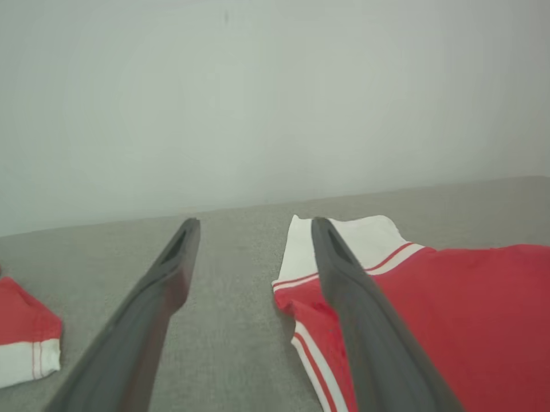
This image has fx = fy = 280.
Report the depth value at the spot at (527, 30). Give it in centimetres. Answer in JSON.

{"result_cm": 57.1}

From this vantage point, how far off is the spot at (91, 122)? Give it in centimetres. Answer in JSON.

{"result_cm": 41.3}

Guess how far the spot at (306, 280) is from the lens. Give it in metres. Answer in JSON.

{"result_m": 0.237}

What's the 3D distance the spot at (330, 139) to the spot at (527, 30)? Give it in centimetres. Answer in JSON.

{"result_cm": 45.9}

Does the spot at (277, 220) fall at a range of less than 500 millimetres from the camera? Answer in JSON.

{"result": true}

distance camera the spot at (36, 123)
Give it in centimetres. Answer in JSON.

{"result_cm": 39.0}

